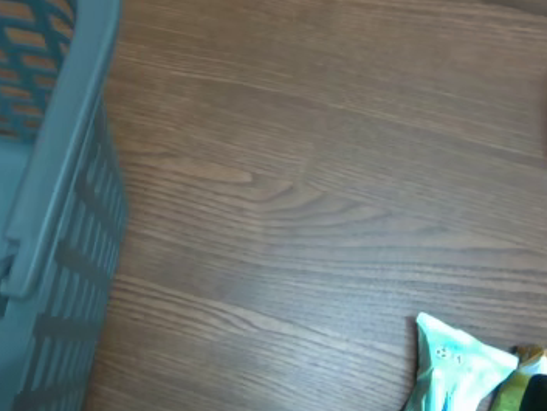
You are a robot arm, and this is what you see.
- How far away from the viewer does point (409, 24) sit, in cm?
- 53.5 centimetres.
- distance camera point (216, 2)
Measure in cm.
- It's 52.6 centimetres away.
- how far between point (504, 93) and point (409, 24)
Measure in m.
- Roughly 0.119 metres.
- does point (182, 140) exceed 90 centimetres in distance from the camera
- Nope.
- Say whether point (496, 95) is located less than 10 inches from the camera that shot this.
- Nope.
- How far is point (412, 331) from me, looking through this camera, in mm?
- About 446 millimetres.
